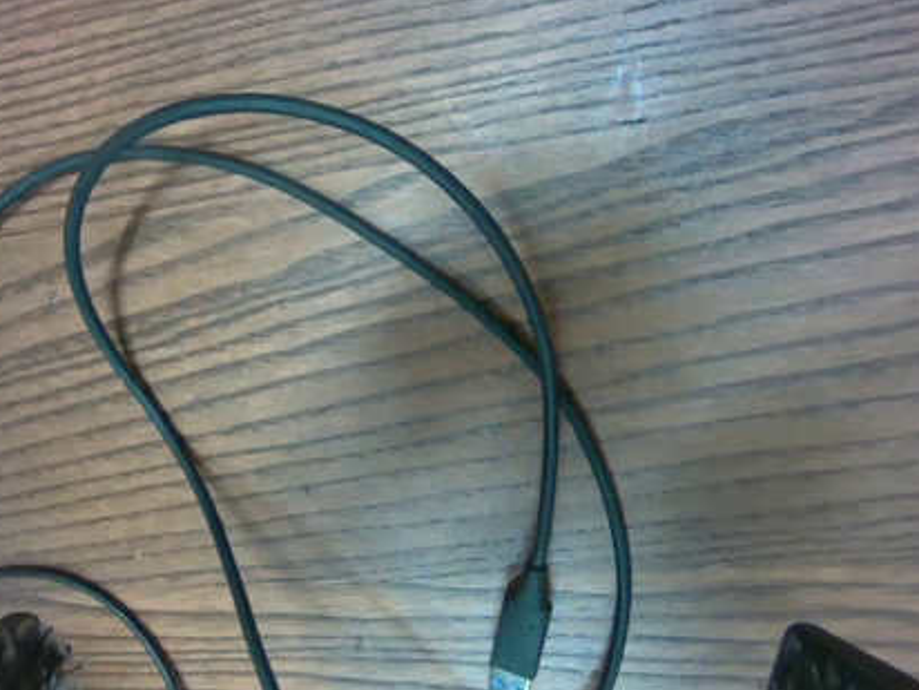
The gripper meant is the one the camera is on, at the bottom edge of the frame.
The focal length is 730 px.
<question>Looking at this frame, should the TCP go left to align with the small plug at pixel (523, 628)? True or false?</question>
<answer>false</answer>
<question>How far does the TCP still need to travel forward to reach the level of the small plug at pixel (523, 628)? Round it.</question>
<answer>0.09 metres</answer>
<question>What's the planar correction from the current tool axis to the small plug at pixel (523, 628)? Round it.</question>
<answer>0.03 metres right; 0.08 metres down</answer>
